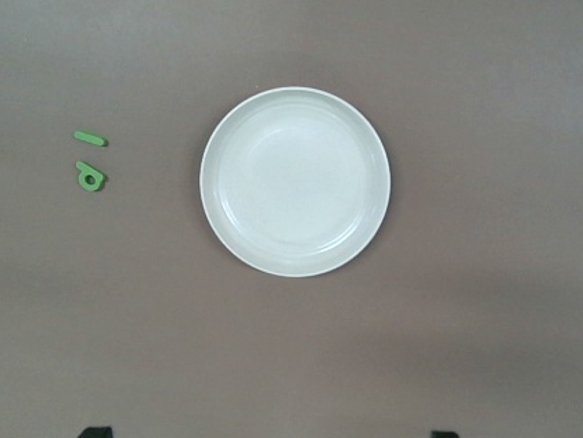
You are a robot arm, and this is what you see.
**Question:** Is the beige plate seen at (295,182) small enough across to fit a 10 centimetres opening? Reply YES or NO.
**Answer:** NO

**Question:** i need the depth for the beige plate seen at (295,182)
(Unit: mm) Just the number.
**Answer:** 578

